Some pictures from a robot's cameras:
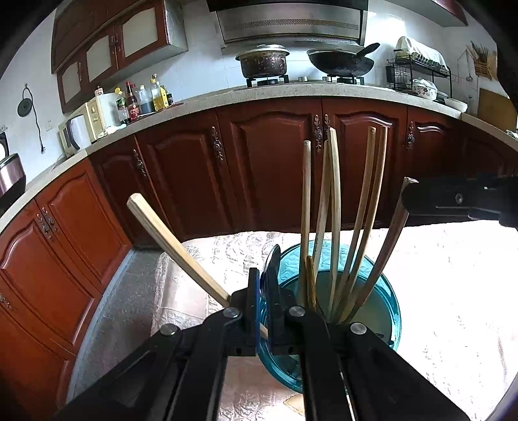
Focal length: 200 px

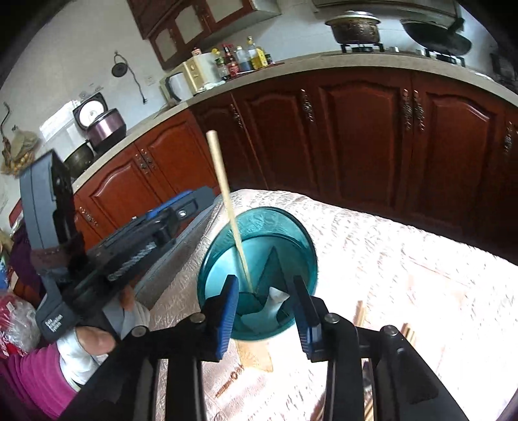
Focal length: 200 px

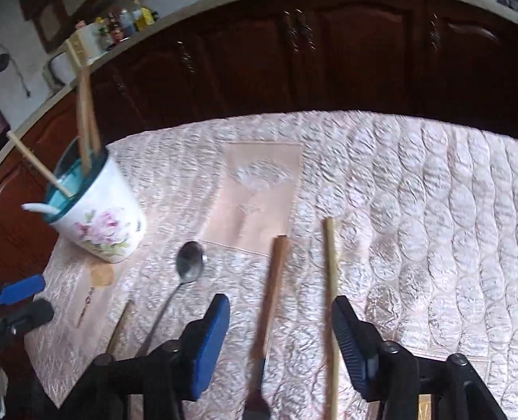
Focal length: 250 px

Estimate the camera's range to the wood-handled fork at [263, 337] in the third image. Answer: The wood-handled fork at [263, 337] in the third image sits about 17.8 cm away.
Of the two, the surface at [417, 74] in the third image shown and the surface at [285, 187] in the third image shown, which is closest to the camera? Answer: The surface at [285, 187] in the third image shown is nearer.
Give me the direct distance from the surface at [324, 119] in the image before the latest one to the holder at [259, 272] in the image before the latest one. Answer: 73.9 cm or so.
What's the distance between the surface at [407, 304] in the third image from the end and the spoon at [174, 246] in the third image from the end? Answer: approx 31.2 cm
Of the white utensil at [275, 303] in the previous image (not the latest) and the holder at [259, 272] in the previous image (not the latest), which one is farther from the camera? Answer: Probably the holder.
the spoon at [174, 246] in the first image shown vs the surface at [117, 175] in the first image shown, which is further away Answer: The surface at [117, 175] in the first image shown is the farther one.
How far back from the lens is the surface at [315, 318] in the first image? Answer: Depth: 7.3 cm.
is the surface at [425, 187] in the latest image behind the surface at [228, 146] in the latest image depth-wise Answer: No
